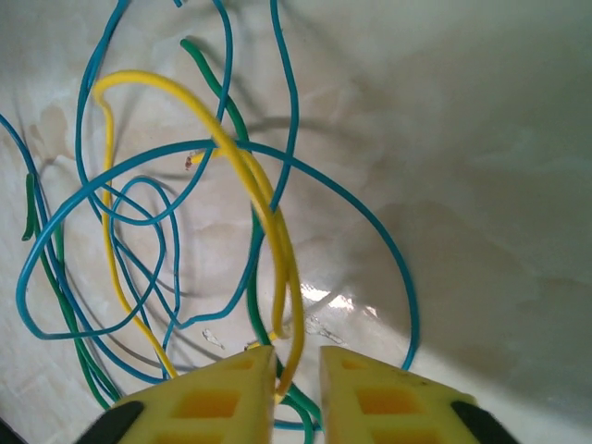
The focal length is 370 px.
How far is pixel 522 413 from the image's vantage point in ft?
0.288

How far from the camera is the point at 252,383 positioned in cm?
7.0

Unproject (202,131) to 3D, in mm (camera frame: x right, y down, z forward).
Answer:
(-32, -32, 122)

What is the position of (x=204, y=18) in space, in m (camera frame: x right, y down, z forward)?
(-0.028, -0.064, 0.110)

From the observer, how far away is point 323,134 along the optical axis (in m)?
0.098

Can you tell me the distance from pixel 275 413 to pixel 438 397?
0.089 meters

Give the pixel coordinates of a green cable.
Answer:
(207, 70)

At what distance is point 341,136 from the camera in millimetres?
96

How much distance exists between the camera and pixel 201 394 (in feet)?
0.232

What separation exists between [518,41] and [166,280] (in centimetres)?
14.3

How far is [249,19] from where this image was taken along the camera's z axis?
102 millimetres

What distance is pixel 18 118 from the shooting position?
0.192 meters

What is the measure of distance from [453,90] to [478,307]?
2.01 inches

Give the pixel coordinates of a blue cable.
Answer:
[377, 226]

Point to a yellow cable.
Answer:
(249,176)

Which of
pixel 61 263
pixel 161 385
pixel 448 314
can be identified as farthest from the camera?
pixel 61 263

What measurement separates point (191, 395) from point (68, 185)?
0.153 meters

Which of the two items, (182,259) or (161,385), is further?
(182,259)

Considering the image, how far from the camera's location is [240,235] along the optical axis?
4.89 inches

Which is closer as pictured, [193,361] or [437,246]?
[437,246]
